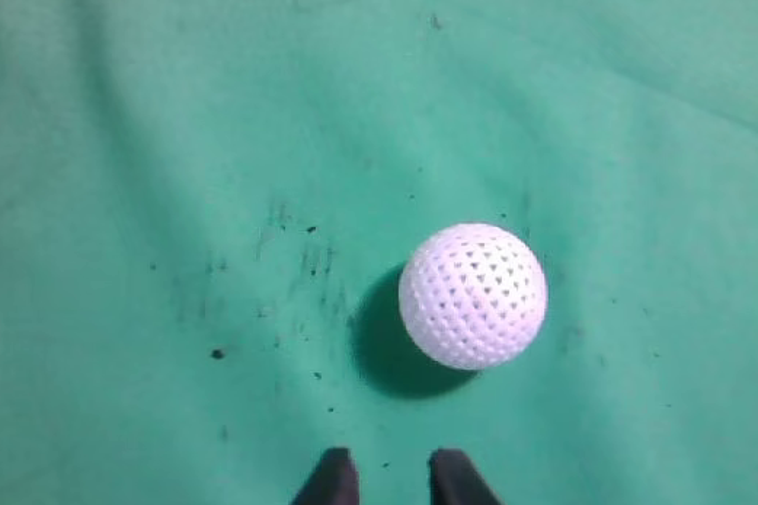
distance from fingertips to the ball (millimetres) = 69
